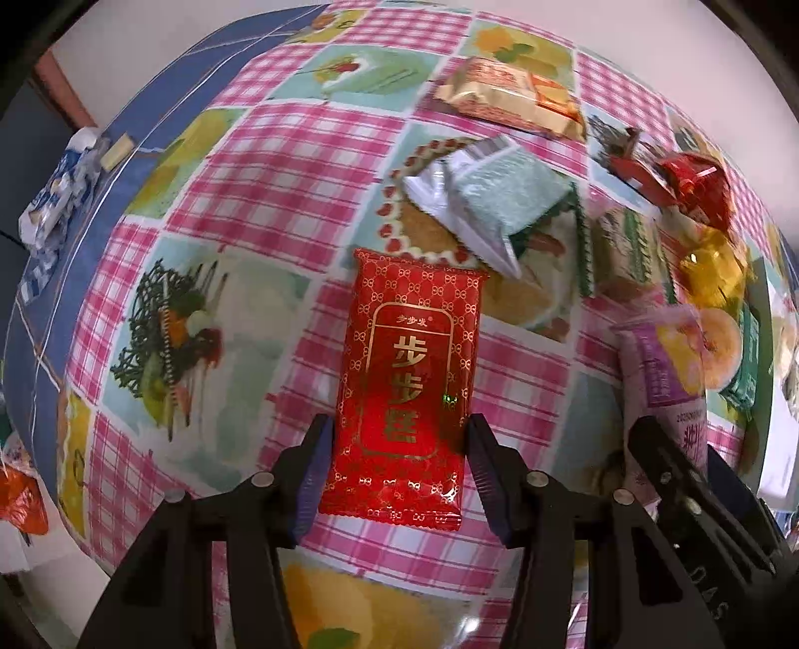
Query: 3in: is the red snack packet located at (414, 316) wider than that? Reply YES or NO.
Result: NO
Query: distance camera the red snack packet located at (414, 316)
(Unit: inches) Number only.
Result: 4.8
